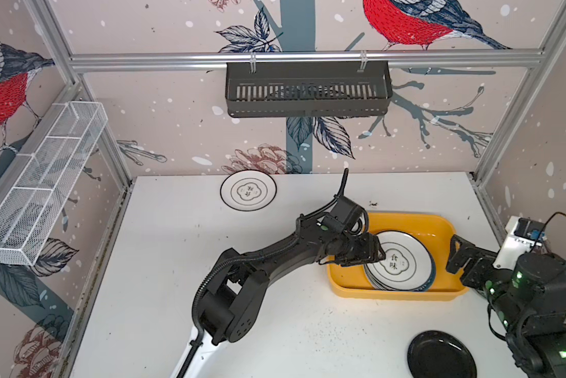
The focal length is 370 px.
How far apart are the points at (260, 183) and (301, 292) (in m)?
0.402
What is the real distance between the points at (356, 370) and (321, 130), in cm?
68.1
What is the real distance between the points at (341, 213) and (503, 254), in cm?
30.7
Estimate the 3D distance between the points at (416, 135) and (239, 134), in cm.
54.7
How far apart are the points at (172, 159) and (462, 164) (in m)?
0.952
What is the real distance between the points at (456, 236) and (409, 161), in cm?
57.4
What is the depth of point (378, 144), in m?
1.185
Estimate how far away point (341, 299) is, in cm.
94.1
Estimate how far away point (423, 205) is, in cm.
116.2
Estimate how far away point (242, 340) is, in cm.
61.7
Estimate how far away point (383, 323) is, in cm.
91.6
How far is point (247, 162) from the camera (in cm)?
123.0
